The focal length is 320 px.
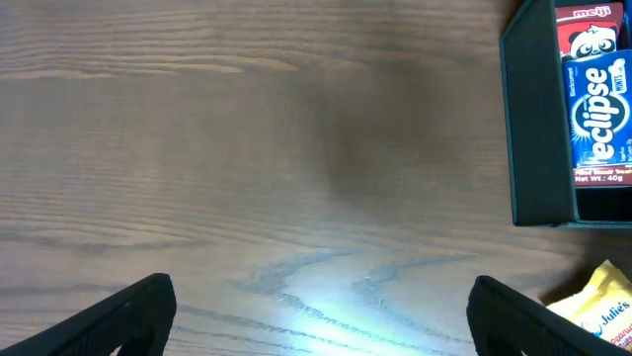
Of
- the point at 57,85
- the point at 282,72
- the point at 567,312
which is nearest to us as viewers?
the point at 567,312

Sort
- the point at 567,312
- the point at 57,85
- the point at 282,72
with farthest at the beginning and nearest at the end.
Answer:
1. the point at 57,85
2. the point at 282,72
3. the point at 567,312

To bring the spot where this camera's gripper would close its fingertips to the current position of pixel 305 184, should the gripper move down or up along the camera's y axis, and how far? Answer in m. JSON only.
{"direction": "up", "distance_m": 0.028}

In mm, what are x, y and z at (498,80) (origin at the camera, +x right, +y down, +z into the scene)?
(171, -93, 303)

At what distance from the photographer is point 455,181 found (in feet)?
0.96

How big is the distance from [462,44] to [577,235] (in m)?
0.20

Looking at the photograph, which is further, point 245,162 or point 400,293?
point 245,162

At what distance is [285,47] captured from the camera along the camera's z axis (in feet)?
1.11

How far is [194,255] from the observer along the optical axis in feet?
1.04

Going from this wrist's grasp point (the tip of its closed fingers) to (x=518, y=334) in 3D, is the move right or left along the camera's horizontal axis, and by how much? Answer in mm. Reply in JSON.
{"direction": "right", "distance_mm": 45}

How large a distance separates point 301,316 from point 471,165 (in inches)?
8.23

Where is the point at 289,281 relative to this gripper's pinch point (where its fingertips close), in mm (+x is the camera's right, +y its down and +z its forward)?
(-26, 62, 205)

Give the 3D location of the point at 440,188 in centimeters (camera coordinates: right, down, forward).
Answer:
(11.3, 0.9, 29.5)

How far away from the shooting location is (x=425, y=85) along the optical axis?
312 millimetres

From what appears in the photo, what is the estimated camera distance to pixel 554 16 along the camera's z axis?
0.23 m

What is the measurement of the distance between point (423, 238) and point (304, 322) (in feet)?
0.43

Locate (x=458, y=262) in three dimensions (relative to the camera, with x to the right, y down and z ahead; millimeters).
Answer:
(124, 74, 282)

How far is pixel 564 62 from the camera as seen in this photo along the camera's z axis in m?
0.23

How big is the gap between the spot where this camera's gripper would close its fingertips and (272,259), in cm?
22.0

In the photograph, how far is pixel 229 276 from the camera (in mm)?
309

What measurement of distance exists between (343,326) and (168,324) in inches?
8.80

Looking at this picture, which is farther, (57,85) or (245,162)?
(57,85)

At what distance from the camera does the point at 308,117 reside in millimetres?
324

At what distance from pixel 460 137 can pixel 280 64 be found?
0.639ft

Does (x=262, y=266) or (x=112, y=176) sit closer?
(x=262, y=266)

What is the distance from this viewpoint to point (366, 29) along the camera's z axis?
1.083ft

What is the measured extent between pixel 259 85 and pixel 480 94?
220 millimetres
